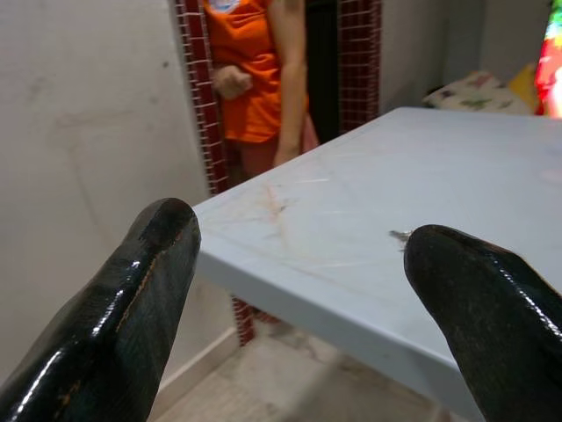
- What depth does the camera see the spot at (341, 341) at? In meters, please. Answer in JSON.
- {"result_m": 0.312}
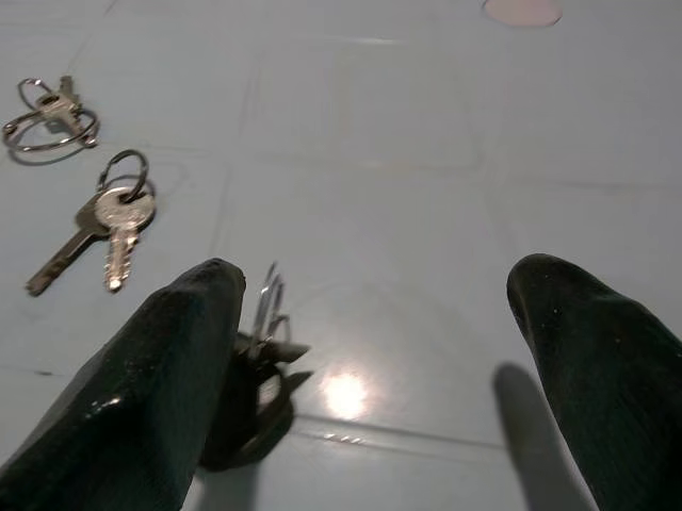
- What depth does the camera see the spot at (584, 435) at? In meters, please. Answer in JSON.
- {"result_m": 0.075}
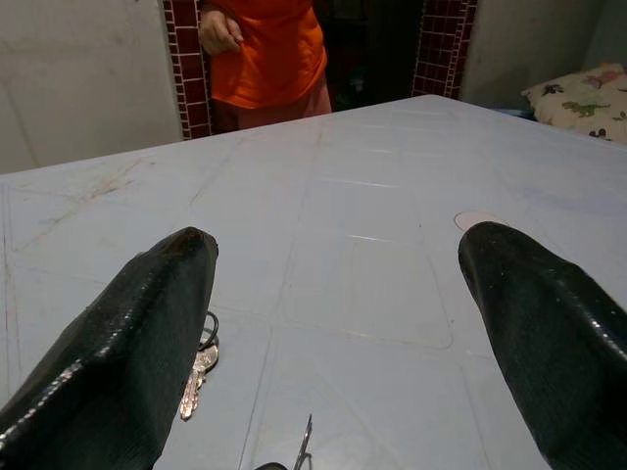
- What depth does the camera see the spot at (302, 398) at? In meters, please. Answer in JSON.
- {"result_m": 0.210}
